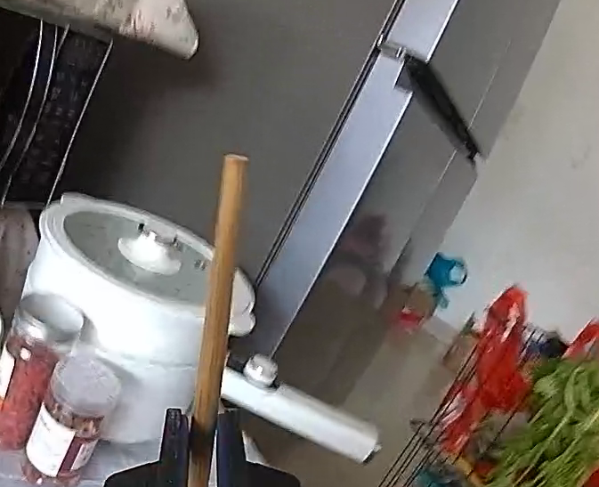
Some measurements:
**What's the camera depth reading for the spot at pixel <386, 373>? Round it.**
205 centimetres

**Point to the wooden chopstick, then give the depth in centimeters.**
<218, 324>, 13 centimetres

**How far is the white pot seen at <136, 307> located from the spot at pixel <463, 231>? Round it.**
266 centimetres

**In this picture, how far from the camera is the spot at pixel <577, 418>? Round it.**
48 centimetres

